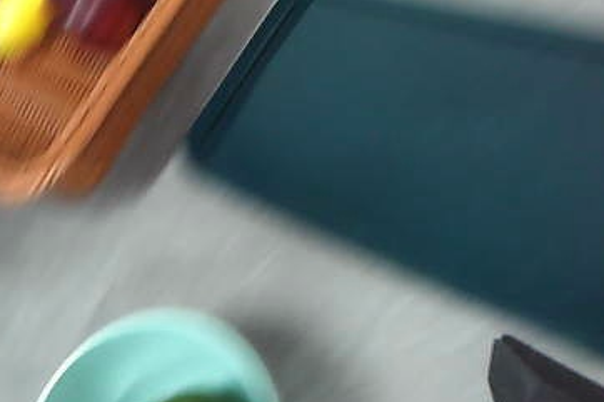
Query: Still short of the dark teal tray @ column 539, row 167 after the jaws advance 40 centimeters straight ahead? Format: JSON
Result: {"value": false}
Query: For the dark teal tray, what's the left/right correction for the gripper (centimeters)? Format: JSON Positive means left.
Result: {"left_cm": -15.6}
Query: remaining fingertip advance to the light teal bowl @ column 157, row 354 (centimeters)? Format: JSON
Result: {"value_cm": 19.9}
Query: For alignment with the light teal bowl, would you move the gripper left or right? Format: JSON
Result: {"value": "left"}
